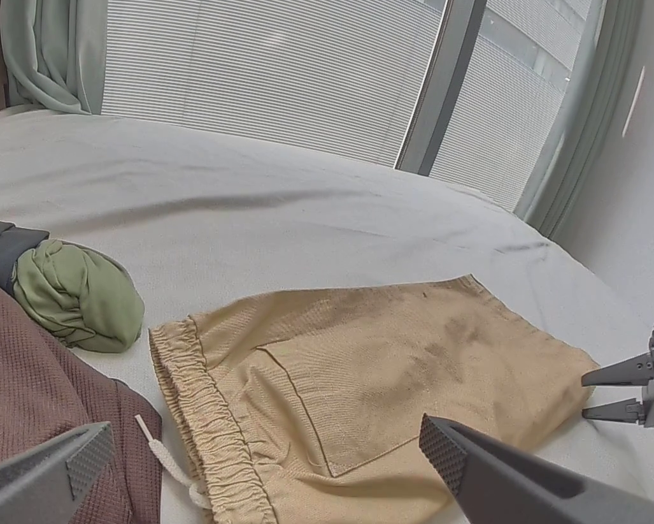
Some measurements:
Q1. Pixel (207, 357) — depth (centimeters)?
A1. Pixel (207, 357) sits about 20.9 cm away.

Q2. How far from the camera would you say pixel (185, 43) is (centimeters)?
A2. Its depth is about 93.4 cm.

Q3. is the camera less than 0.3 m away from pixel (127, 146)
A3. no

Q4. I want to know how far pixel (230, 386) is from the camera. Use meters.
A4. The camera is 0.197 m from pixel (230, 386).

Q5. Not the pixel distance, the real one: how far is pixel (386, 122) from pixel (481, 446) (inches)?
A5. ~58.2 in

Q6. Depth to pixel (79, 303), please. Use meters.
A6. The depth is 0.207 m.

